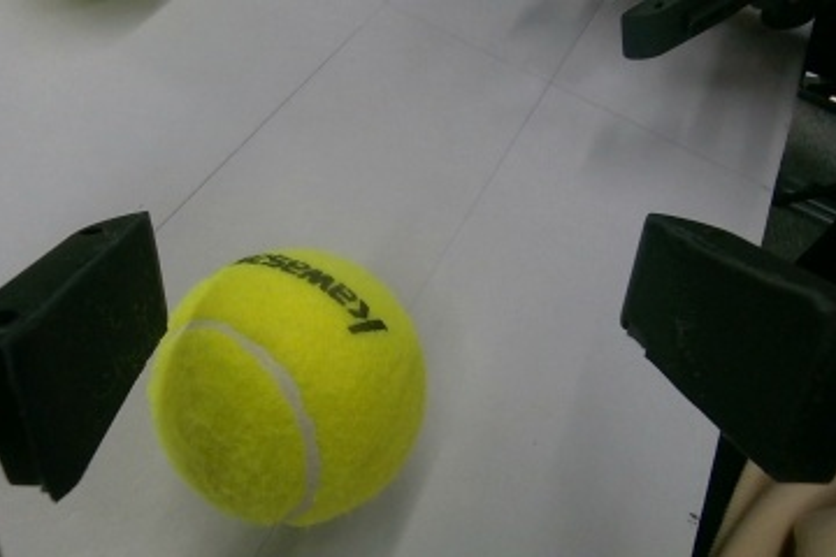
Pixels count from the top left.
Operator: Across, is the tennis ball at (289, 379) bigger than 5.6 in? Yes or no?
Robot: no
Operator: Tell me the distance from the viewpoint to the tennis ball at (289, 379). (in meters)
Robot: Close to 0.098 m.
